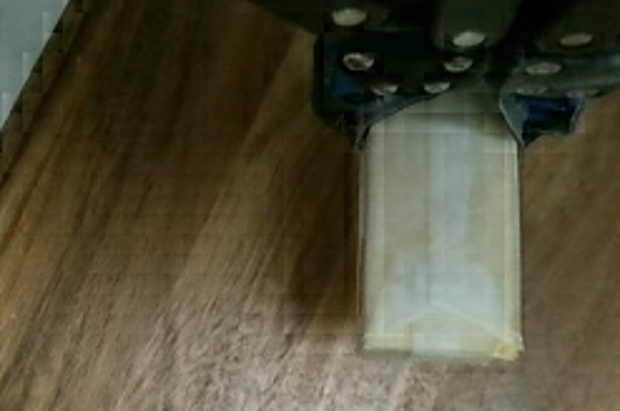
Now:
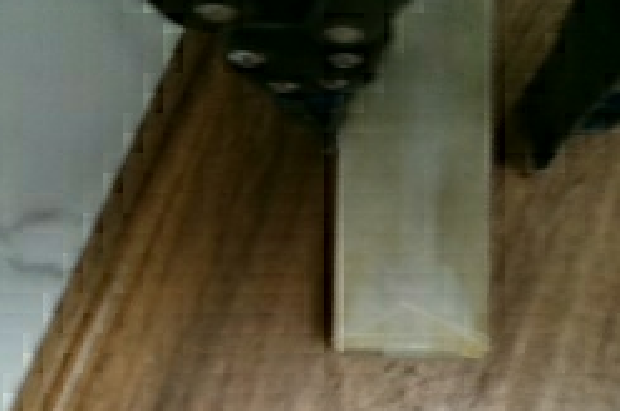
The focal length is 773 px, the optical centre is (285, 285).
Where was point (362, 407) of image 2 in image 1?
[192, 358]
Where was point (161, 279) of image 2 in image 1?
[26, 247]
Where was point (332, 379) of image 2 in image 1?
[169, 335]
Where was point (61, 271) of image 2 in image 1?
out of view
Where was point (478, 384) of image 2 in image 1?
[285, 342]
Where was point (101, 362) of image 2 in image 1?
out of view
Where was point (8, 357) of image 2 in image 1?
out of view
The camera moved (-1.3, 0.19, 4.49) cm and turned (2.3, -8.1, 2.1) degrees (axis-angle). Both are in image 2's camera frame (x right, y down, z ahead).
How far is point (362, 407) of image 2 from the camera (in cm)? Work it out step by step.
In image 1: (192, 358)
Lens distortion: small
With the camera's turn undone = (192, 358) rotated by (-2.3, 8.1, -2.1) degrees = (305, 390)
Shift in x = 305 - 362 = -57 px
Pixels from centre = 305 - 285 = 20 px
Depth = (focal length * move right - pixels from centre * move ahead) / shift = (773 * (-1.3) - 20 * 4.49) / (-57) = (-1004.9 - 89.8) / (-57) = -1094.7 / (-57) = 19.2 cm
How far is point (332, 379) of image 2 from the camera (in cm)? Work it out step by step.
In image 1: (169, 335)
Lens distortion: small
With the camera's turn undone = (169, 335) rotated by (-2.3, 8.1, -2.1) degrees = (281, 368)
Shift in x = 281 - 332 = -51 px
Pixels from centre = 281 - 285 = -4 px
Depth = (focal length * move right - pixels from centre * move ahead) / shift = (773 * (-1.3) - (-4) * 4.49) / (-51) = (-1004.9 - (-17.96)) / (-51) = -986.94 / (-51) = 19.4 cm
